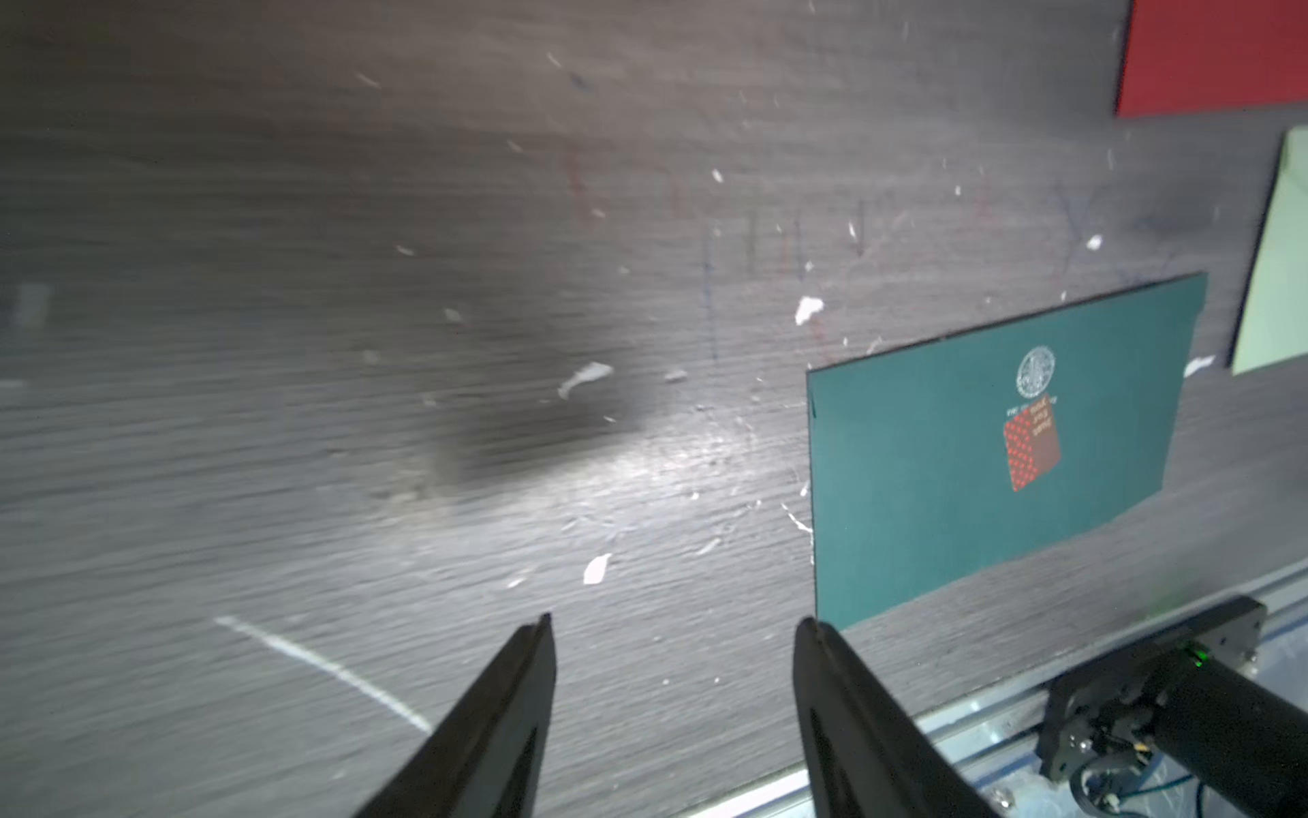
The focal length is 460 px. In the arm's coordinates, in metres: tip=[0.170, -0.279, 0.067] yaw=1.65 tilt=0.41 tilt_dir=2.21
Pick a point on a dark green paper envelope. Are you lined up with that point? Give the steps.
Dark green paper envelope: pixel (992, 438)
Going straight down, the gripper lands at: (604, 526)
Gap right in the image ≈ 0.164 m
Gap up in the image ≈ 0.007 m
Image right, in the arm's axes = (cos(yaw), sin(yaw)) = (cos(1.65), sin(1.65)) = (-0.079, 0.997)
Image up, in the arm's axes = (-sin(yaw), cos(yaw)) = (-0.997, -0.079)
Move = gap right × image right + gap up × image up = 0.164 × (-0.079, 0.997) + 0.007 × (-0.997, -0.079) = (-0.020, 0.163) m
New position = tip + move = (0.170, -0.279) + (-0.020, 0.163) = (0.150, -0.116) m
Distance to move = √((-0.020)² + 0.163²) = 0.164 m
Lined up (within 0.02 m)? 0.164 ≥ 0.02, so no
